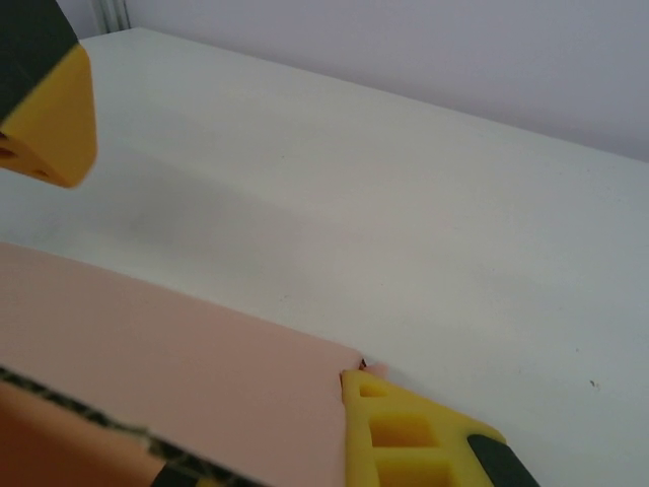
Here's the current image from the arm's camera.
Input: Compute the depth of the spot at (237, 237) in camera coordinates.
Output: 26.7 centimeters
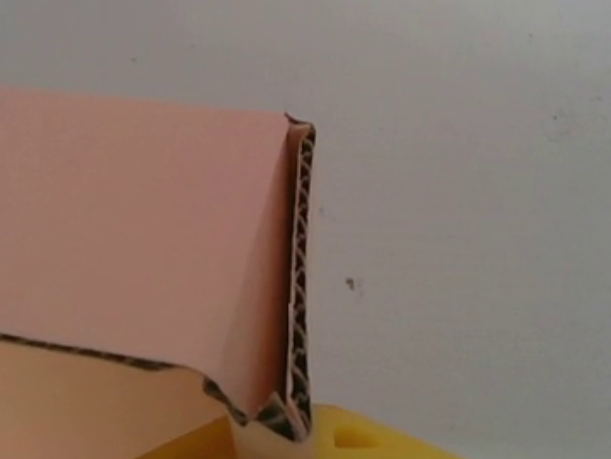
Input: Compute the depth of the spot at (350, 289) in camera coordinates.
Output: 17.1 centimeters
